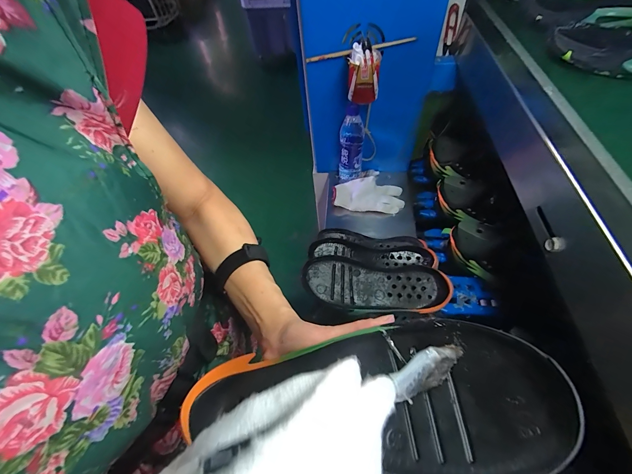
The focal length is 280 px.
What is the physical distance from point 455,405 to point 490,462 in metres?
0.03

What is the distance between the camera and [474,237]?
0.60 meters

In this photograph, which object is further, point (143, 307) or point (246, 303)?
point (246, 303)

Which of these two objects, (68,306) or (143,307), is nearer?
(68,306)

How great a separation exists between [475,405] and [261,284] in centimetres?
21.8

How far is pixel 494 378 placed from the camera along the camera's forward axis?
180mm

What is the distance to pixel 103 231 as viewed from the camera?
0.17 meters

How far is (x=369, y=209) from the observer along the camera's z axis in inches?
30.08

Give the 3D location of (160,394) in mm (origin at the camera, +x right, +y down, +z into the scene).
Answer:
(-146, 148, 266)

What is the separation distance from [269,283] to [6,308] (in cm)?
21.0

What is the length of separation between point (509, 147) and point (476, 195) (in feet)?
0.87

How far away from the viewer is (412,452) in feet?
0.59

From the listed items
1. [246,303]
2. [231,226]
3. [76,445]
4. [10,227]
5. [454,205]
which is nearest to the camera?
[10,227]

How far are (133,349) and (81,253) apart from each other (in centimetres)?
7.7

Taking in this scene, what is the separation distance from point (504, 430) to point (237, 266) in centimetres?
27.3

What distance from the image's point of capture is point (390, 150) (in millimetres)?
830

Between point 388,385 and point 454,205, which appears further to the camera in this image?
point 454,205

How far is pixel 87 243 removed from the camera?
0.16 metres

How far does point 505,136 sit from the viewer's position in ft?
1.47

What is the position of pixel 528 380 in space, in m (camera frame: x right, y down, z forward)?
(0.125, 0.085, 0.168)

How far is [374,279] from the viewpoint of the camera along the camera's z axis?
540mm

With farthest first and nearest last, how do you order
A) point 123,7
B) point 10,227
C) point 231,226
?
1. point 231,226
2. point 123,7
3. point 10,227

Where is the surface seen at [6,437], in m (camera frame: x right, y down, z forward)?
(-0.148, 0.096, 0.136)
